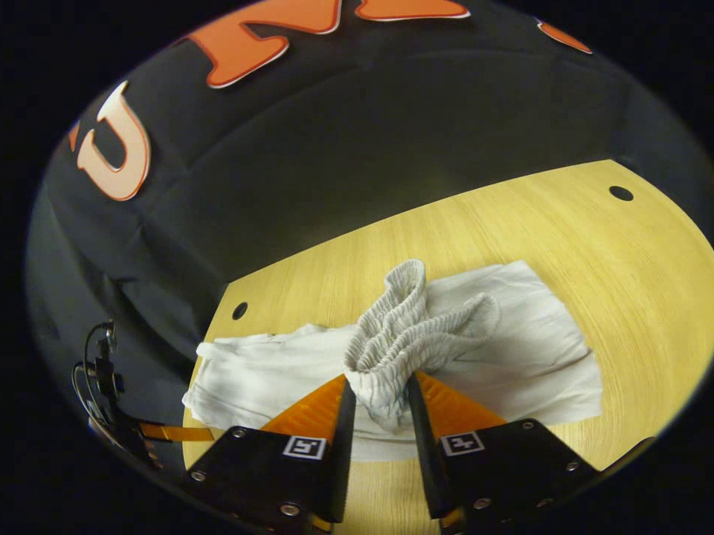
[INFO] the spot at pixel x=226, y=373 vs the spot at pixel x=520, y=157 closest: the spot at pixel x=520, y=157
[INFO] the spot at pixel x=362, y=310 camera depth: 14 in
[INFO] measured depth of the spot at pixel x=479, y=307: 7 in
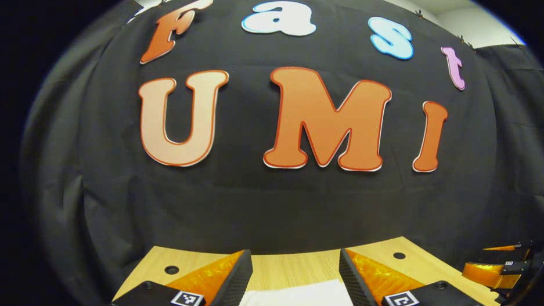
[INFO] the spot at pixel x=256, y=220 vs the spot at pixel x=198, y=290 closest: the spot at pixel x=198, y=290
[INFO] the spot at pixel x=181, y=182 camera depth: 19 in
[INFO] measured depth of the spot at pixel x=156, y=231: 20 in
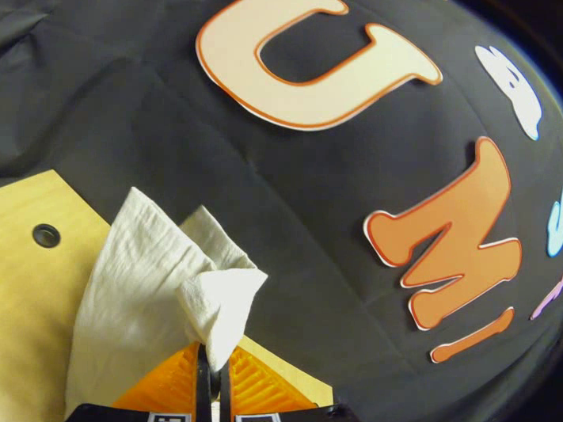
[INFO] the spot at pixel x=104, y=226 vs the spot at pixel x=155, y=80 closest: the spot at pixel x=155, y=80
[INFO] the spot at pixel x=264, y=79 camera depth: 13 in
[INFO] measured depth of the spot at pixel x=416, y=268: 16 in
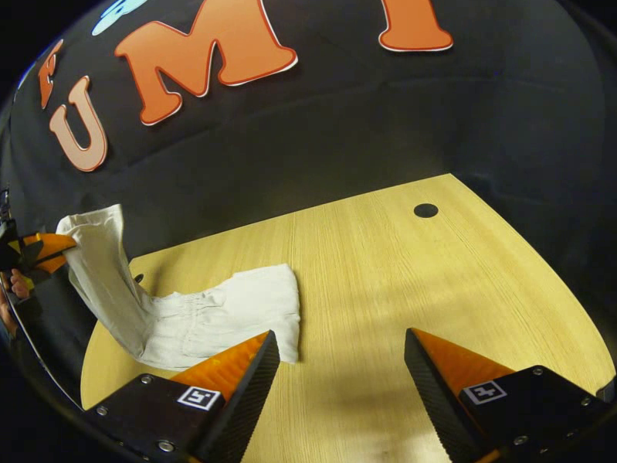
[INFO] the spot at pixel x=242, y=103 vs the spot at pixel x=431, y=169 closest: the spot at pixel x=242, y=103
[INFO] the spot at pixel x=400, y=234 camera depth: 18 in
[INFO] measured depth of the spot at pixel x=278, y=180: 22 in
